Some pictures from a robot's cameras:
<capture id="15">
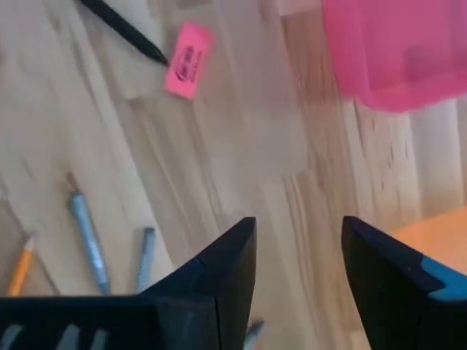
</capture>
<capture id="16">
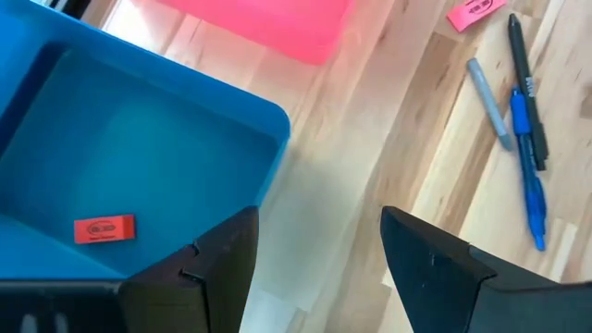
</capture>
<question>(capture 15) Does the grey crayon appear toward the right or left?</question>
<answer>Left</answer>
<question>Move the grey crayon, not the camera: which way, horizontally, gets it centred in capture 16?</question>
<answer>Left</answer>
